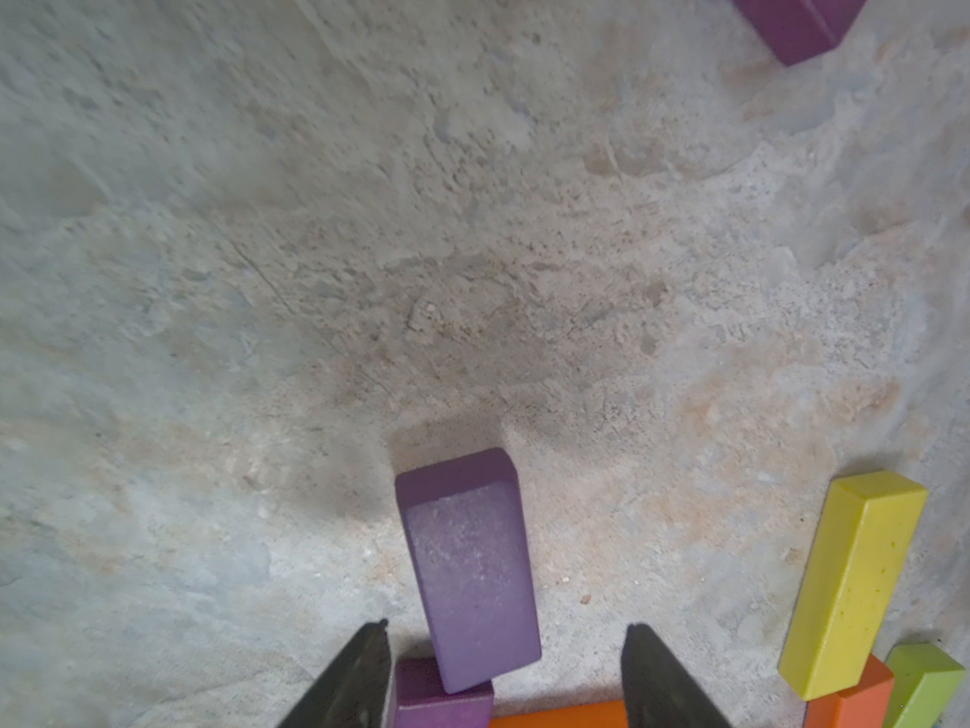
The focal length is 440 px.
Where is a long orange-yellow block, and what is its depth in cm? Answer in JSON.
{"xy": [872, 512], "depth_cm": 14.7}
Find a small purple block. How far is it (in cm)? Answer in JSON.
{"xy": [440, 723], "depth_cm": 12.2}
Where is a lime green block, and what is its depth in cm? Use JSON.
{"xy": [928, 673], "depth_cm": 19.4}
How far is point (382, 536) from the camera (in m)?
0.114
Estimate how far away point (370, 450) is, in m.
0.106
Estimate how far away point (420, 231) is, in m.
0.094
